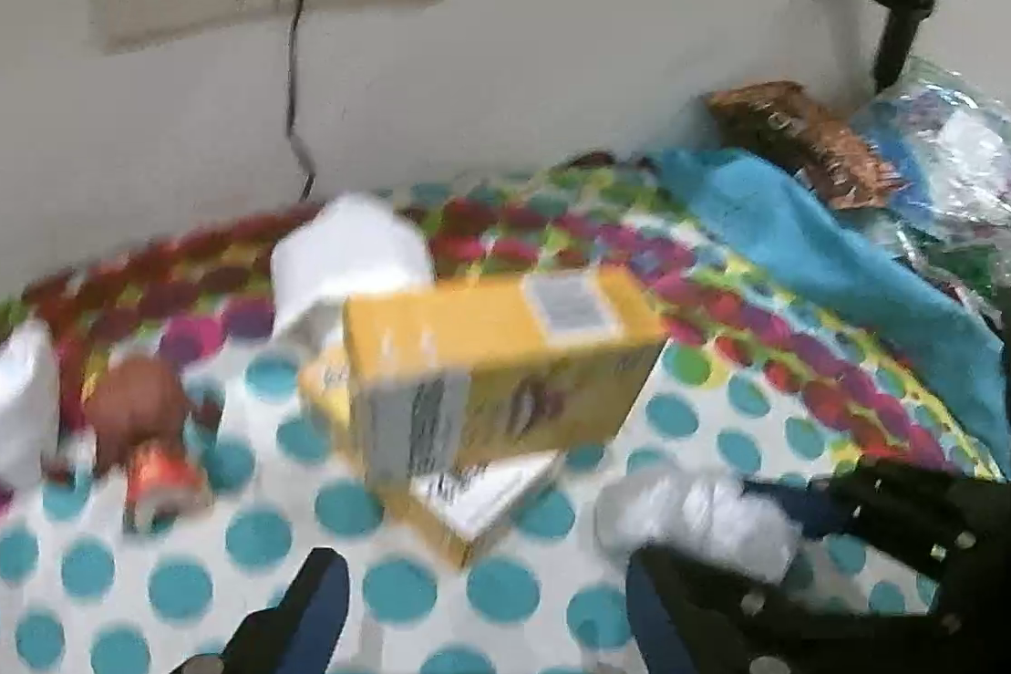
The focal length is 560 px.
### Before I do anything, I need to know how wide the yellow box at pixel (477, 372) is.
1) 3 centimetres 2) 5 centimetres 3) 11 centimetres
2) 5 centimetres

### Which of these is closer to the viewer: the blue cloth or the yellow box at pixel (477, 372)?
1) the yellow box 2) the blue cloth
1) the yellow box

